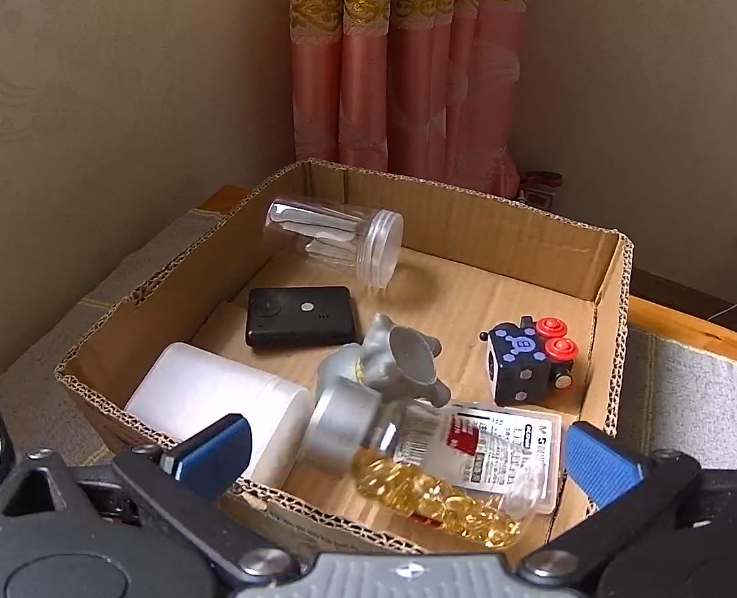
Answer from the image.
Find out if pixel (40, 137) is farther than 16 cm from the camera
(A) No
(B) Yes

B

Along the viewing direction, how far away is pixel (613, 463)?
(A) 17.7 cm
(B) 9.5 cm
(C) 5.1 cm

B

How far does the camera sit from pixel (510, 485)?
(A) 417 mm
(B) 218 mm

B

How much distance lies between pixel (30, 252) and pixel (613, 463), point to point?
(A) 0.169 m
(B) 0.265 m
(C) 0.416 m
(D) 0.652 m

C

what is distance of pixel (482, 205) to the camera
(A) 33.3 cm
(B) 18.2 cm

A

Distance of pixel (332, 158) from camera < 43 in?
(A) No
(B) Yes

B

